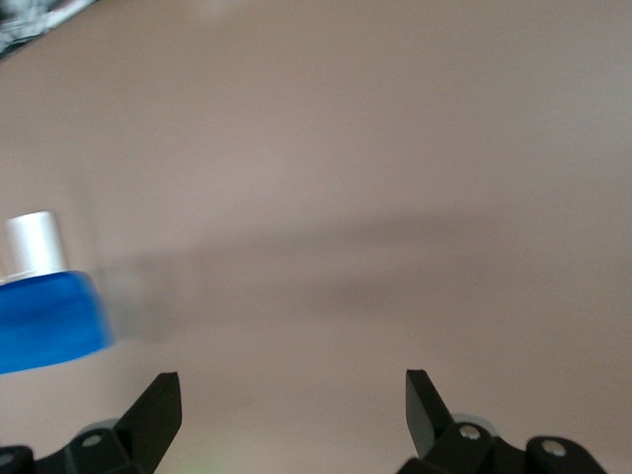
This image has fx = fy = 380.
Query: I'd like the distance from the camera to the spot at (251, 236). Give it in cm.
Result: about 58.6 centimeters
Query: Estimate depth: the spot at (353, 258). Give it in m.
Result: about 0.532 meters
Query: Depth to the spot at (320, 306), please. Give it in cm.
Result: about 56.0 centimeters
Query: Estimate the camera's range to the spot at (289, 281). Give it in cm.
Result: about 57.3 centimeters
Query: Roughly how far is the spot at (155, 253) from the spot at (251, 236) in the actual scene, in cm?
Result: about 19.3 centimeters
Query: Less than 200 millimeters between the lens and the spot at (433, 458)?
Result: yes
